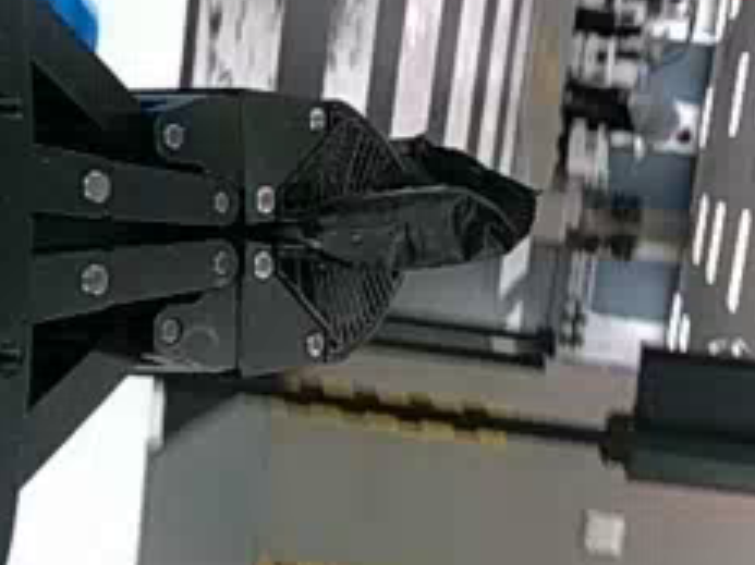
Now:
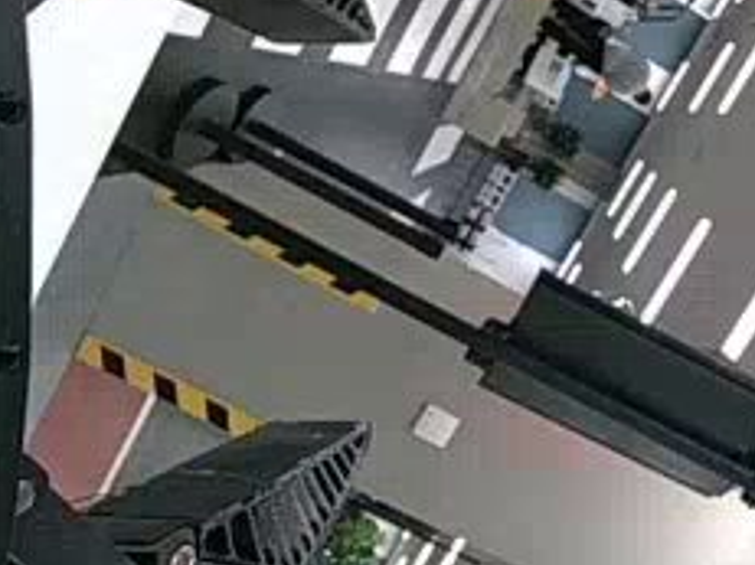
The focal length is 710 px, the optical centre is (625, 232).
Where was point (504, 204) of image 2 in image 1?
[595, 286]
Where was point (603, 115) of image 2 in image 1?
[652, 172]
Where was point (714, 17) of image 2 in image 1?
[718, 38]
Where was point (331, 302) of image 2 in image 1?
[461, 449]
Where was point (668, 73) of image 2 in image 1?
[698, 106]
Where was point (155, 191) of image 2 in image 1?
[266, 403]
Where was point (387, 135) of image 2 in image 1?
[461, 270]
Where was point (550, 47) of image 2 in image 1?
[579, 126]
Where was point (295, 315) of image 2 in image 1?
[434, 473]
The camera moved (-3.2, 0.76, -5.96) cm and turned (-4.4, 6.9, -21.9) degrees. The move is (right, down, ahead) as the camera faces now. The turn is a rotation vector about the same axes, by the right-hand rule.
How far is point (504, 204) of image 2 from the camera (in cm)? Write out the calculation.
In image 1: (595, 286)
Lens distortion: small
Corrected for the turn = (595, 286) rotated by (4.4, -6.9, 21.9) degrees = (503, 201)
Disparity in y = 201 - 204 = -3 px, too small to triangulate
Estimated depth ≈ 1204.3 cm
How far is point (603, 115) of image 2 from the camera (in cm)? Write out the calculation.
In image 1: (652, 172)
Lens distortion: small
Corrected for the turn = (652, 172) rotated by (4.4, -6.9, 21.9) degrees = (599, 116)
Disparity in x = 599 - 603 = -4 px, too small to triangulate
Estimated depth ≈ 1203.2 cm
